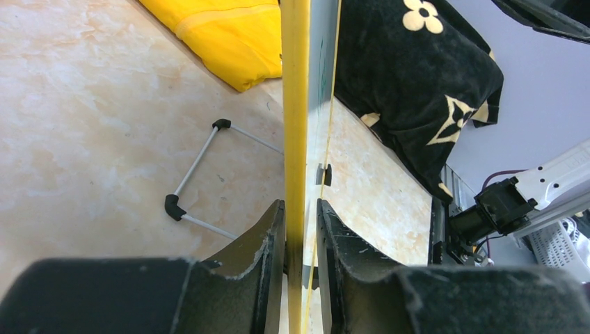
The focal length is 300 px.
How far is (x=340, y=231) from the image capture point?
0.346 ft

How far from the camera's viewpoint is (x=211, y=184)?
31.6 cm

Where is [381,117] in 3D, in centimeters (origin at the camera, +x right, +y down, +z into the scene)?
(18.3, -11.0, 67.5)

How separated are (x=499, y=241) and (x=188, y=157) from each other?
78.4 centimetres

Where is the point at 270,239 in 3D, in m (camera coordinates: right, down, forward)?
(-0.010, 0.024, 0.100)

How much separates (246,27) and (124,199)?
34.3cm

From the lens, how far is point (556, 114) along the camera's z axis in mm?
731

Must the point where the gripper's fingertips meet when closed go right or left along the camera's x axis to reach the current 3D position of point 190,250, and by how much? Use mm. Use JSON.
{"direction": "left", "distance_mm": 95}

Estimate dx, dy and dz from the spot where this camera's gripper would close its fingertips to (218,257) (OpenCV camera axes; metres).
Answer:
(-0.022, 0.005, -0.067)

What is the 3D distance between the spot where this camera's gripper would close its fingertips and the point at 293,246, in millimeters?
32

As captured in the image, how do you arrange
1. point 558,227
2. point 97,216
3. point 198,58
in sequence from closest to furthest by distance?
point 97,216
point 198,58
point 558,227

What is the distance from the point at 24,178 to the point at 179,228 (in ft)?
0.38

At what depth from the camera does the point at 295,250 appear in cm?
12.0

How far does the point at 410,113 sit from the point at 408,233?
26.4cm

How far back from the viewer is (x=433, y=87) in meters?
0.61

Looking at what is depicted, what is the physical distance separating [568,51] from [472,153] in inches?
12.12

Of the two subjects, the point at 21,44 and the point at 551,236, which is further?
the point at 551,236

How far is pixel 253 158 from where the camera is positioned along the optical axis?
0.38m

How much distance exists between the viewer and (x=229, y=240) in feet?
0.95

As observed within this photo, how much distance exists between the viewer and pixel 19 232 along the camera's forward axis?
196 mm

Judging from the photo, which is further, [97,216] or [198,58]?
[198,58]

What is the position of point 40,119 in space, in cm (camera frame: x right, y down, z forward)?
(-21.6, -4.0, 24.8)

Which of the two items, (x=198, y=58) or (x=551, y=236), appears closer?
(x=198, y=58)

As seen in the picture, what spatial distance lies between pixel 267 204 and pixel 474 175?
75.6 centimetres

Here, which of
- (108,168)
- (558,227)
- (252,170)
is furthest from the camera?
(558,227)

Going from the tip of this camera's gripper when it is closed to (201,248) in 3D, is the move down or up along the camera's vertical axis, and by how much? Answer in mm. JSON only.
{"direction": "down", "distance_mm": 53}

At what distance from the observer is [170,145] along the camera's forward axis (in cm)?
31.3
